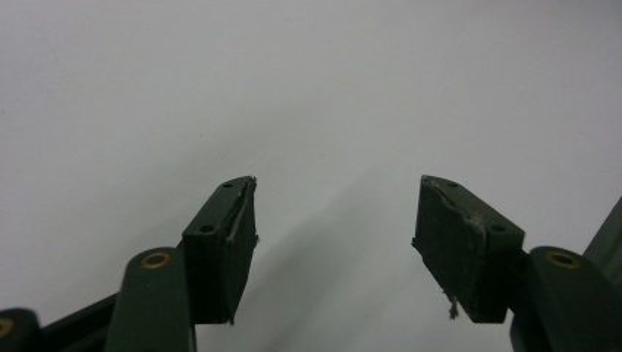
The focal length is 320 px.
### Check the photo: how much farther is the surface at (524, 125) than the surface at (49, 229)? Measure in m. Roughly is fine. Number only.
0.07

### Is the surface at (189, 82) less than 0.1 m from the camera? (yes/no)
no

### Guess how far the surface at (295, 266) is from the lens. Measure in m. Roughly is fine. Number only.
0.15

### Find the depth of the surface at (465, 333). Measure in m. Roughly is fine. Number only.
0.14

